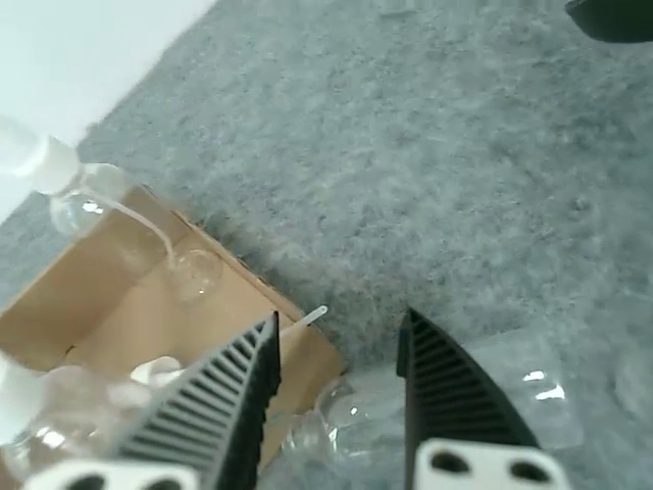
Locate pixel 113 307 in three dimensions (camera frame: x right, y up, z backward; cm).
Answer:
(-14.0, -4.0, -30.7)

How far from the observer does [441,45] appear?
0.883 feet

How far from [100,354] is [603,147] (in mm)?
305

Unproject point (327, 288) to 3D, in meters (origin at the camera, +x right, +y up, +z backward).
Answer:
(0.001, -0.021, -0.235)

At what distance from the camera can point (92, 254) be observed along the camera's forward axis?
28.6 centimetres

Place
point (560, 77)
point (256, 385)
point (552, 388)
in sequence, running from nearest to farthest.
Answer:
1. point (256, 385)
2. point (552, 388)
3. point (560, 77)

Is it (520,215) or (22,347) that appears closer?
(520,215)

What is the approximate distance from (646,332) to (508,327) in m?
0.050

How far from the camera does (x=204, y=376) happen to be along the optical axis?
100 mm

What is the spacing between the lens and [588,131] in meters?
0.220

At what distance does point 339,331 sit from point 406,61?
0.164 meters

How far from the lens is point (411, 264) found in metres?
0.223

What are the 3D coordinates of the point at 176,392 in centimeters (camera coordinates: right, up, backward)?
(-3.0, -3.0, -9.5)

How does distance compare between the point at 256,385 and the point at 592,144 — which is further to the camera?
the point at 592,144

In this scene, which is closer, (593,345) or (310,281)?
(593,345)

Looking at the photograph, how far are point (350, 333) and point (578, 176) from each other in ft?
0.421

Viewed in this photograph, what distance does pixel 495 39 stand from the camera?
258 millimetres

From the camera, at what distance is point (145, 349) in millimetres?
282

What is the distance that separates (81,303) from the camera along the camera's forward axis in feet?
0.971

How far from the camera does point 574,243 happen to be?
0.660 ft

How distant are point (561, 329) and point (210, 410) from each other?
0.511 ft

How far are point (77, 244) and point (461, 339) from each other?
226mm

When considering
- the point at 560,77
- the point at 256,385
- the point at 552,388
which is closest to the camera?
the point at 256,385
